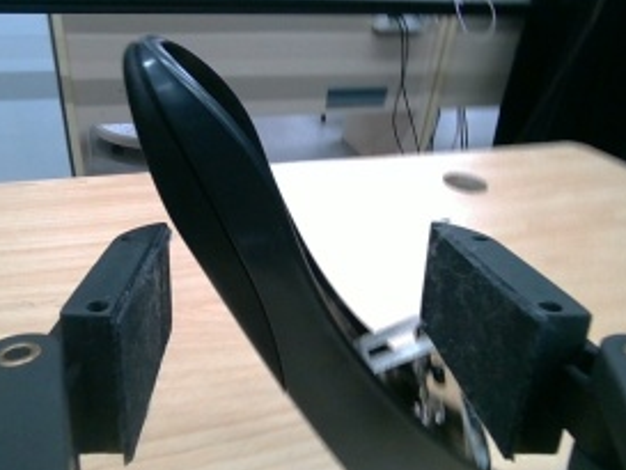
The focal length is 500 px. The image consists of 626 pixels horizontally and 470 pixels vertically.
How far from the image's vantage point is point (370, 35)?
1.592 meters

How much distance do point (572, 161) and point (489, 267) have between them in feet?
2.257

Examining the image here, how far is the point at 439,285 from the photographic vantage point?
0.348ft

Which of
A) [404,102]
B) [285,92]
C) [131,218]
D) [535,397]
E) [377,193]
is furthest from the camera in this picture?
[404,102]

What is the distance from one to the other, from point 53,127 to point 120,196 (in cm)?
101.3

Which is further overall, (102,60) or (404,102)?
(404,102)

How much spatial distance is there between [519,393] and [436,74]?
1737 millimetres

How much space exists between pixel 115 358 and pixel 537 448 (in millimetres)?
65

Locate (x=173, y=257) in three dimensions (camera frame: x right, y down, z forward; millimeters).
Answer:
(-117, 19, 405)

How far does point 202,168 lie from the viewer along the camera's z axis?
3.13 inches

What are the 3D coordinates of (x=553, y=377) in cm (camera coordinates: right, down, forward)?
(3.5, 2.1, 7.7)

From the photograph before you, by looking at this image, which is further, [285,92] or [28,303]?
[285,92]

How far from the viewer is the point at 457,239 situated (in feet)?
0.329

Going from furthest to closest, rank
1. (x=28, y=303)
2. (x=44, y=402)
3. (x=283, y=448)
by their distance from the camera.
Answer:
1. (x=28, y=303)
2. (x=283, y=448)
3. (x=44, y=402)

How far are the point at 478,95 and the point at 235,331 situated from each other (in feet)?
5.349

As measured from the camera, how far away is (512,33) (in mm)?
1650

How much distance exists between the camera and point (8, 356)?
6.0cm

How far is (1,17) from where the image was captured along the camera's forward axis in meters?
1.127

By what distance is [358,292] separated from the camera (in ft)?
1.307

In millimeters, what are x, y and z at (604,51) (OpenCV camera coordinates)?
(734, -469, 1368)

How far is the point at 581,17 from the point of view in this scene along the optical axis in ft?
4.411

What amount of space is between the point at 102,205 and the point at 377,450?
1.396 ft
